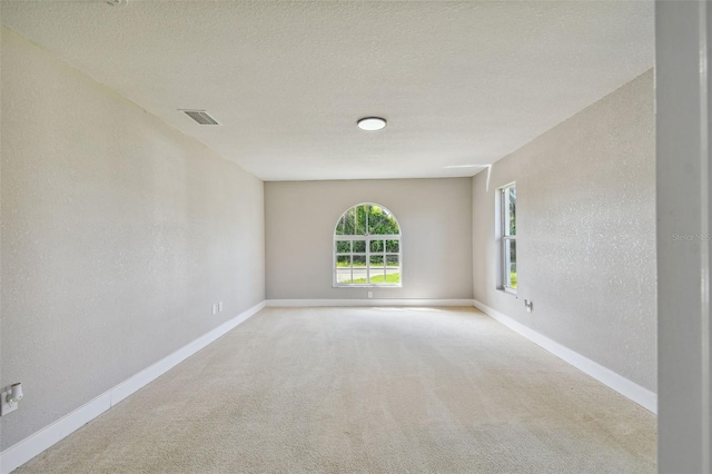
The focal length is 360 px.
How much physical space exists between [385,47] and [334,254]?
499cm

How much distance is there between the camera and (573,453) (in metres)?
2.07

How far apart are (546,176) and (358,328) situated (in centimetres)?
301

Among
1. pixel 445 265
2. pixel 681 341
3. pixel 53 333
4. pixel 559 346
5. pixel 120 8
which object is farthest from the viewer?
pixel 445 265

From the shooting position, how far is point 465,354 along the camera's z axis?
3865 millimetres

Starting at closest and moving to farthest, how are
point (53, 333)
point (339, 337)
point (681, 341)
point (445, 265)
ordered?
1. point (681, 341)
2. point (53, 333)
3. point (339, 337)
4. point (445, 265)

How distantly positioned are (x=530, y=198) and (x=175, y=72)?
385cm

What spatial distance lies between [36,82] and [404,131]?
9.73ft

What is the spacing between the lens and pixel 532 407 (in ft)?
8.59

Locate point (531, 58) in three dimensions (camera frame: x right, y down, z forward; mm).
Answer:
(1129, -1151, 2348)

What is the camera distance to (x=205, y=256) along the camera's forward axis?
14.3 ft

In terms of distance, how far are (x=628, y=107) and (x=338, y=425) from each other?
3.11 meters

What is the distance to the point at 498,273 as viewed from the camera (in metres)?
5.59

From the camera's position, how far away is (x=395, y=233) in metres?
6.92

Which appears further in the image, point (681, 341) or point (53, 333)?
point (53, 333)

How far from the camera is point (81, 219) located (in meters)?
2.47

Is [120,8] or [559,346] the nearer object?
[120,8]

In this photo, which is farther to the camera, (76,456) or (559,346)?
(559,346)

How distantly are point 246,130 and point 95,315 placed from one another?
2.16m

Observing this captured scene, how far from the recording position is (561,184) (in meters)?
3.66

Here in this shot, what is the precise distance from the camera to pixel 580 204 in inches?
132

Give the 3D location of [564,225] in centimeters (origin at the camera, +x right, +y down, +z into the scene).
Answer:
(207, -12, 362)

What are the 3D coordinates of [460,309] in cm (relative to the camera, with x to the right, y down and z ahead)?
(181, 127, 636)
